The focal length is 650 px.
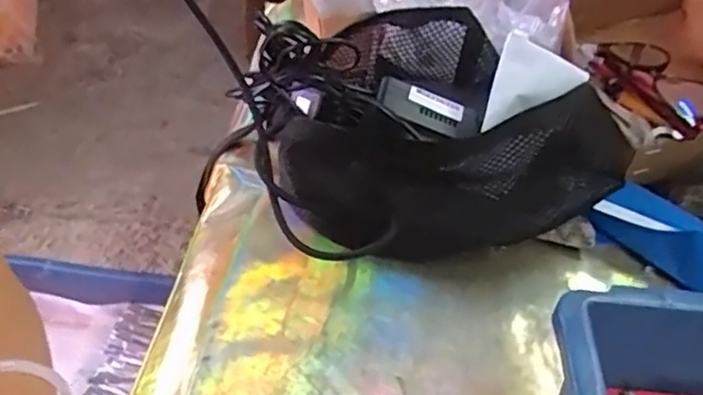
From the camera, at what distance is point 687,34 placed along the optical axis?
53.4 centimetres

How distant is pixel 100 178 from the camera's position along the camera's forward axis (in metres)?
1.411

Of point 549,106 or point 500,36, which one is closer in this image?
point 549,106

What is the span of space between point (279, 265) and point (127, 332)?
0.325m

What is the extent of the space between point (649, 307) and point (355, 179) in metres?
0.194

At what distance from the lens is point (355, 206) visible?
0.441 m

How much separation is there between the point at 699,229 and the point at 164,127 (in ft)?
4.367

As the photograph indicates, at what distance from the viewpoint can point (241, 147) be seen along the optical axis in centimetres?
57.6

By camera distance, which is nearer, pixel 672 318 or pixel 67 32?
pixel 672 318

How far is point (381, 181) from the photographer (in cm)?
43.2

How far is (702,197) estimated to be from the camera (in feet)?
1.617

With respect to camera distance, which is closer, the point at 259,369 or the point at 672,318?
the point at 672,318

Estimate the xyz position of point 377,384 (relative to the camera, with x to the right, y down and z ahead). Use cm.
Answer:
(1.4, 10.7, 37.2)

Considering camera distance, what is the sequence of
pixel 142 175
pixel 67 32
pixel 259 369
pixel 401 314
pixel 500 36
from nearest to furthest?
pixel 259 369
pixel 401 314
pixel 500 36
pixel 142 175
pixel 67 32

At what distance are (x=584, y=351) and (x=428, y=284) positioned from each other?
0.147 m

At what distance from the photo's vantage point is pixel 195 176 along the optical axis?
143.1 cm

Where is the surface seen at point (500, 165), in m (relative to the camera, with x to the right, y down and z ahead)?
(0.095, -0.021, 0.418)

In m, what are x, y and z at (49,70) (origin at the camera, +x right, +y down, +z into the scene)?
(-0.883, -0.372, 1.868)

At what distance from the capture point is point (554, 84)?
419mm

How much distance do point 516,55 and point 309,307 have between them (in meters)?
0.208

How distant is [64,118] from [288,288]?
4.776 ft

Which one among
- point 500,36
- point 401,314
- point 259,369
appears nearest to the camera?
point 259,369

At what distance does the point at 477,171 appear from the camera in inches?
16.19
